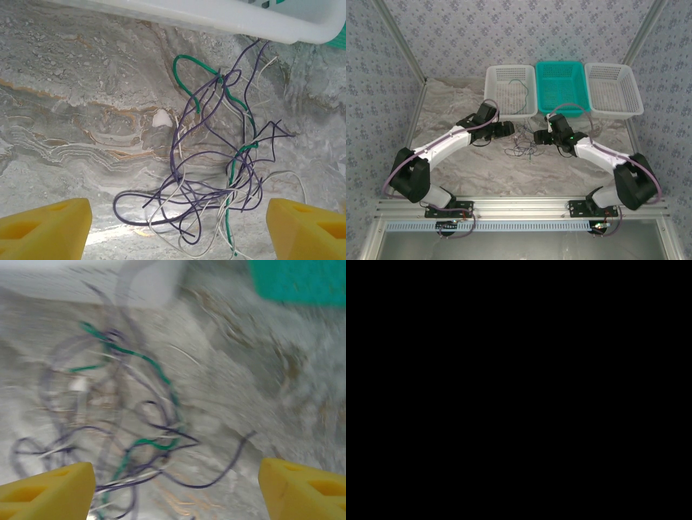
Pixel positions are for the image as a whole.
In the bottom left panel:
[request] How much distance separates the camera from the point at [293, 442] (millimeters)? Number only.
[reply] 158
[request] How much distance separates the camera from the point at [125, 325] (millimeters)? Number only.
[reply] 220
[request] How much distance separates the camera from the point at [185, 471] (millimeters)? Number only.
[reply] 172
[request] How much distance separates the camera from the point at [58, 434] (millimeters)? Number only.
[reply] 208
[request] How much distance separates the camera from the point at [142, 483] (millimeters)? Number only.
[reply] 177
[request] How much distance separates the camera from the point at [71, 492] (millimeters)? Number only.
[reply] 75
